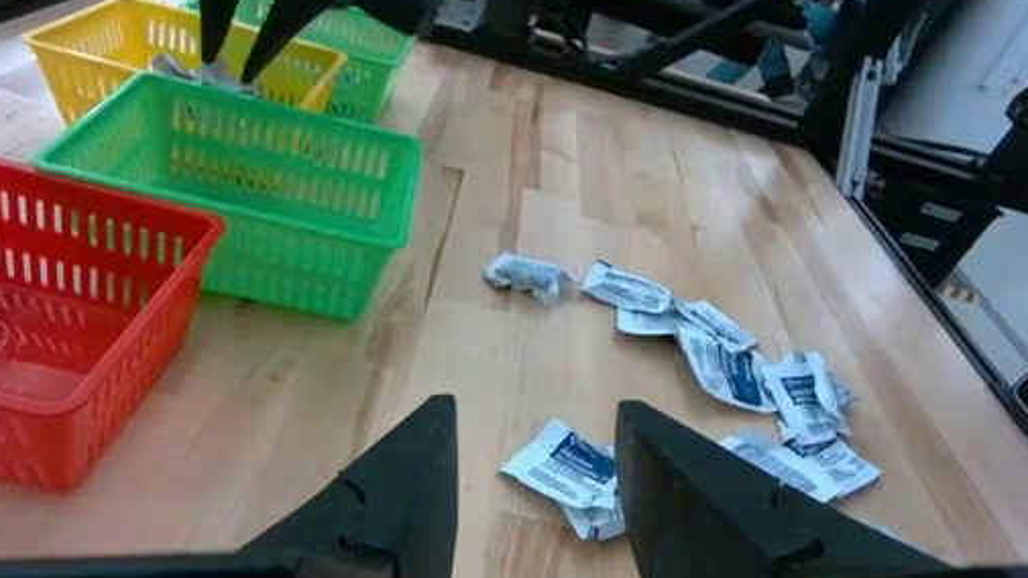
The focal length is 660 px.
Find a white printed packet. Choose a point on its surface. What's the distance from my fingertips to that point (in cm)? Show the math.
Where the fingertips would meet: pixel (545, 427), depth ≈ 11.0 cm
White printed packet: pixel (611, 283), depth ≈ 40.9 cm
Forward = object depth - fingertip depth = 40.9 - 11.0 = 29.9 cm
Right of the fingertips ≈ 6.9 cm
Down from the fingertips ≈ -3.6 cm
Distance = √(forward² + right² + down²) = √(29.9² + 6.9² + (-3.6)²) = 30.9 cm
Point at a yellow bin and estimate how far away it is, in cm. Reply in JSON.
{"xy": [100, 29], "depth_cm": 42.6}
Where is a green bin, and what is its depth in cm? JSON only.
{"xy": [304, 174], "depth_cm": 38.2}
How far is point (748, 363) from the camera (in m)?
0.368
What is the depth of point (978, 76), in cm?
319.1
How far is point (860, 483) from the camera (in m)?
0.320
